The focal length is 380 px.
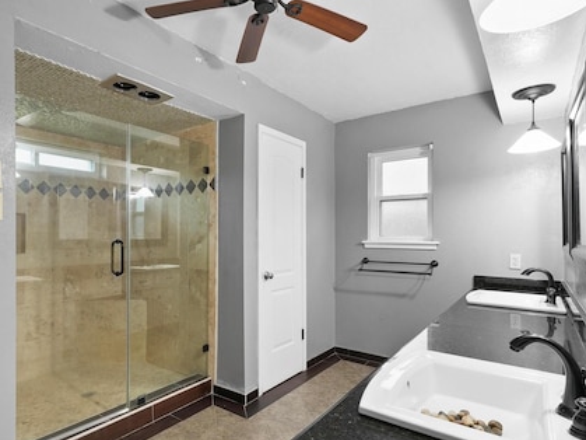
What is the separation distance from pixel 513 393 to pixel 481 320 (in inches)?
31.9

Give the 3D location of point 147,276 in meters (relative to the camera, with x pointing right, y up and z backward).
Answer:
(-1.21, -0.47, -2.99)

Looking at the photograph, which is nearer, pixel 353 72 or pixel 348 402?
pixel 348 402

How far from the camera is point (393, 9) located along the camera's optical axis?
2.15 meters

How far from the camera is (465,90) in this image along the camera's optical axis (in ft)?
11.2

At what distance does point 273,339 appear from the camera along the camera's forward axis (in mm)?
3080

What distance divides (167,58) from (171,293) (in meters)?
1.88

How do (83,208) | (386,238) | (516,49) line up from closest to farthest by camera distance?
(516,49), (83,208), (386,238)

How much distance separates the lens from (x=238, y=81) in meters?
2.76

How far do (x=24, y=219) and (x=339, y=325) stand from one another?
9.94 feet

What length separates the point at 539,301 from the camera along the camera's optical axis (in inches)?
102

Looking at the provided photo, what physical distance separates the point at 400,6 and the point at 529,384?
184 centimetres

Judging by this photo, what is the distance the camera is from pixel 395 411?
36.4 inches

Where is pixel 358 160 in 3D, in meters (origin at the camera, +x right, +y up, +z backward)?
(0.62, 0.59, -4.01)

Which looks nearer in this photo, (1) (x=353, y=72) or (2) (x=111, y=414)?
(2) (x=111, y=414)

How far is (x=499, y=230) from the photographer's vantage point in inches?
133

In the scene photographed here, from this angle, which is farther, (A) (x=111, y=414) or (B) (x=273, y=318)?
(B) (x=273, y=318)

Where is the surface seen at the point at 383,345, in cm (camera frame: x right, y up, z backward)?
(82, -120, -379)

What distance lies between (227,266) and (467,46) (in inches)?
85.4

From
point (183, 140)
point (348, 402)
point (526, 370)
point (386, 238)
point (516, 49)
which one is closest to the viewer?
point (348, 402)

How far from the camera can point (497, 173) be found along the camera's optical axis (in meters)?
3.41

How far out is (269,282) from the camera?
9.98 feet

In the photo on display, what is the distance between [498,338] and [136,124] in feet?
9.14
